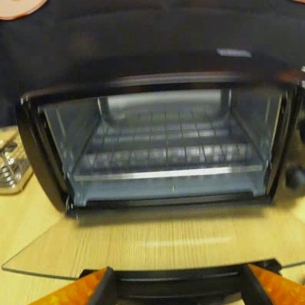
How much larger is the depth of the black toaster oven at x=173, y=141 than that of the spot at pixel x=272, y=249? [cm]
Roughly 14.7 centimetres.
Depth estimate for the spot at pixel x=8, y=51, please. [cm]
The spot at pixel x=8, y=51 sits about 62.1 centimetres away.
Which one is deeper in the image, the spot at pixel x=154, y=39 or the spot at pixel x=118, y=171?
The spot at pixel x=154, y=39 is farther.
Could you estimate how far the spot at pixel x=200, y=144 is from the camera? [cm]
Roughly 37.4 centimetres from the viewpoint.
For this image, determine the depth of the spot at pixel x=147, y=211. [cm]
The depth is 28.9 centimetres.
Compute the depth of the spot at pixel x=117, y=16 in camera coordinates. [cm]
I'd say 55.9 centimetres.
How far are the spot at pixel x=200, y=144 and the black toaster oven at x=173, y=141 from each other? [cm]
It's about 4.3 centimetres.
